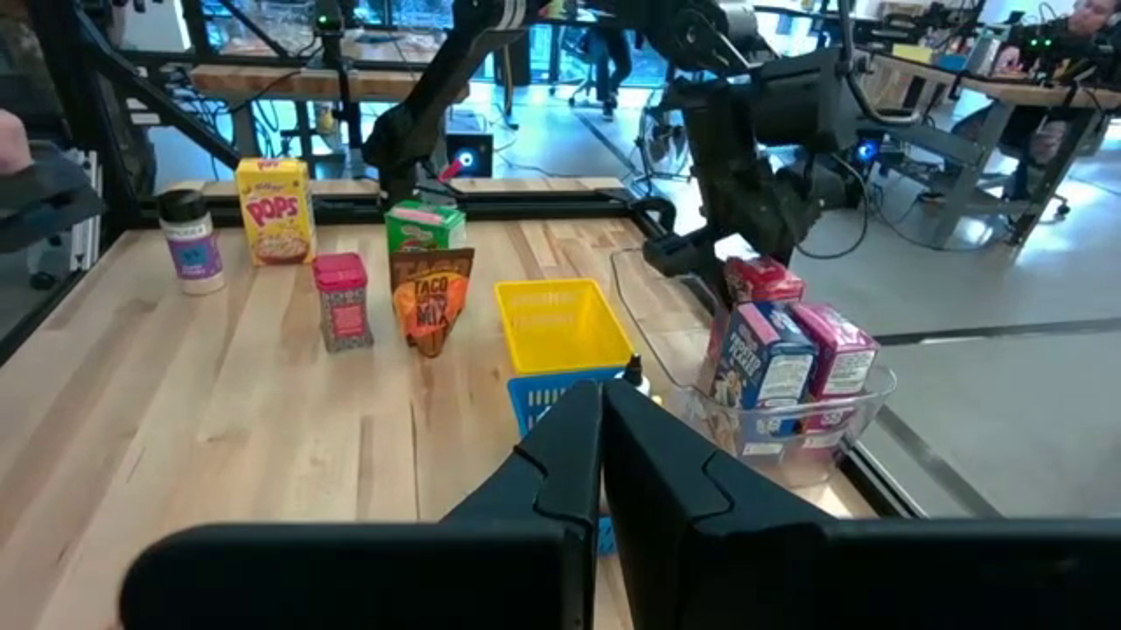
In this picture, the blue carton at (x=768, y=352) is positioned, with respect to the green carton at (x=426, y=226), to the right.
Left/right direction to push the brown taco-mix pouch to the blue carton at (x=768, y=352): right.
the on-screen vertical direction for getting the green carton at (x=426, y=226) to the blue carton at (x=768, y=352) is down
